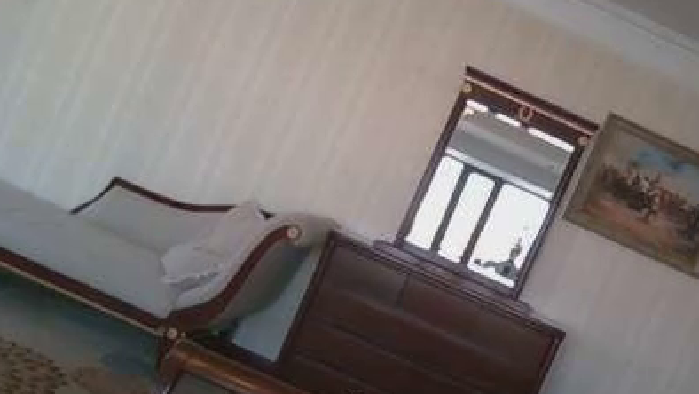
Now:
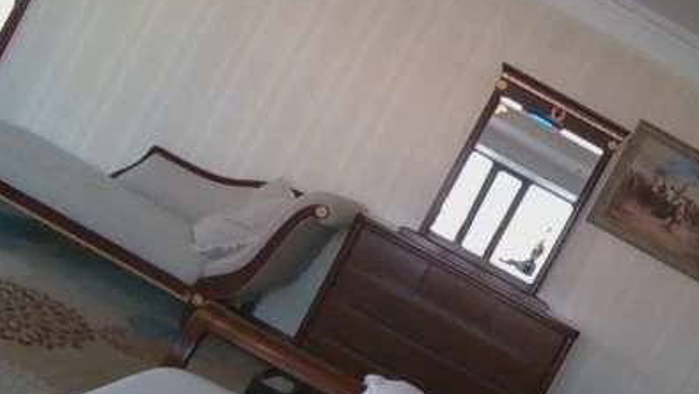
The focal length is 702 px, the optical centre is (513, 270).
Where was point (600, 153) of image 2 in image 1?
[571, 149]
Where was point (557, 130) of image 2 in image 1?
[526, 129]
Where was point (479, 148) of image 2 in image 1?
[449, 152]
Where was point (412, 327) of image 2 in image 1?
[395, 342]
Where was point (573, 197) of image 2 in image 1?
[548, 194]
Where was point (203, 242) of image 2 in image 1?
[173, 273]
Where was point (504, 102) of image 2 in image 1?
[470, 104]
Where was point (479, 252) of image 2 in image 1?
[457, 259]
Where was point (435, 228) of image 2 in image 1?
[410, 238]
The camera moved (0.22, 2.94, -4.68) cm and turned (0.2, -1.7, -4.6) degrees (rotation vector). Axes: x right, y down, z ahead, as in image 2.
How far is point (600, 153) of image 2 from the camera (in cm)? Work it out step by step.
Match in image 1: (571, 149)
Lens distortion: small
Without the rotation = (571, 149) rotated by (-0.2, 1.7, 4.6) degrees = (601, 157)
Shift in y = 157 − 153 = 4 px, too small to triangulate
Depth ≈ 365.8 cm
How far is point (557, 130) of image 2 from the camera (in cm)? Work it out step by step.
Match in image 1: (526, 129)
Lens distortion: small
Without the rotation = (526, 129) rotated by (-0.2, 1.7, 4.6) degrees = (558, 134)
Shift in y = 134 − 130 = 4 px, too small to triangulate
Depth ≈ 364.5 cm
